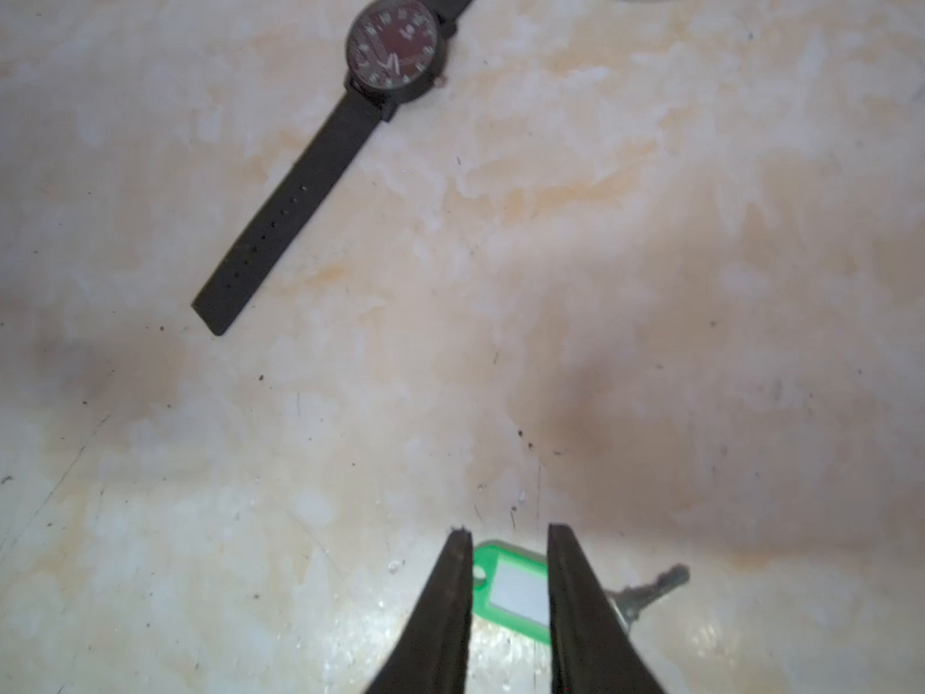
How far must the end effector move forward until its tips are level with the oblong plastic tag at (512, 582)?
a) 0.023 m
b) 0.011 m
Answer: a
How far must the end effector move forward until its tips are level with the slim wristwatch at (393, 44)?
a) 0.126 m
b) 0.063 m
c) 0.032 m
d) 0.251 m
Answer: a
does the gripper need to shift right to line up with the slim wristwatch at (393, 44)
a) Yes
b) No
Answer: b
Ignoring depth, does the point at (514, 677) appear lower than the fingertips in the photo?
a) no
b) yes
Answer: b
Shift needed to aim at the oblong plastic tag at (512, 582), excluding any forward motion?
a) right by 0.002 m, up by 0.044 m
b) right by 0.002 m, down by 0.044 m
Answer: b
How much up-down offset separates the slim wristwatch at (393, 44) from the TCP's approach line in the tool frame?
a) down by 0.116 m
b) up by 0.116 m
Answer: b
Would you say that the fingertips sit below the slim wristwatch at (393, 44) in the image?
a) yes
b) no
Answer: a
